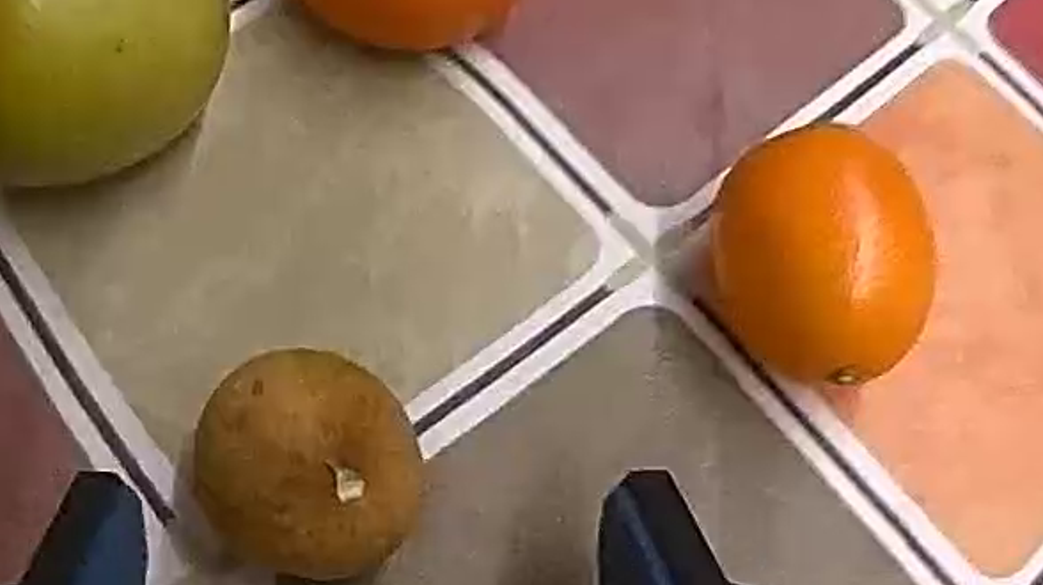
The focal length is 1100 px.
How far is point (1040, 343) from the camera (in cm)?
14.7
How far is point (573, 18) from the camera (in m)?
0.18
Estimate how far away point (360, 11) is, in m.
0.16
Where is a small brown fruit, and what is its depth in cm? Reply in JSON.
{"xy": [307, 465], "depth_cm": 12.2}
